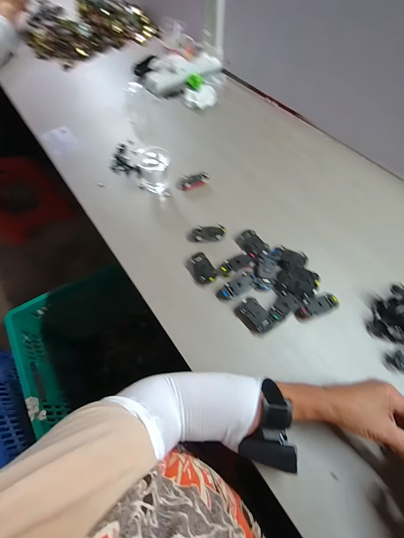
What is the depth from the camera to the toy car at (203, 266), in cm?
46.2
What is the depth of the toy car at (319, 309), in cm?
43.2
